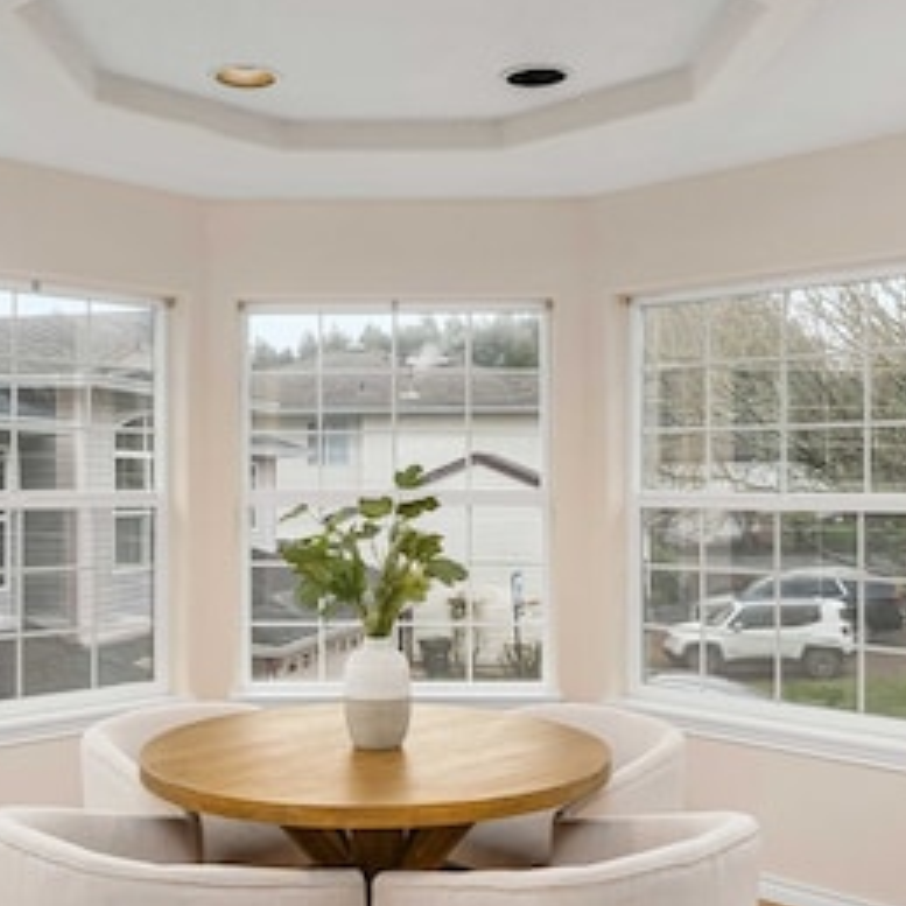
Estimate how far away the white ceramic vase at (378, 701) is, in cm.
254.3
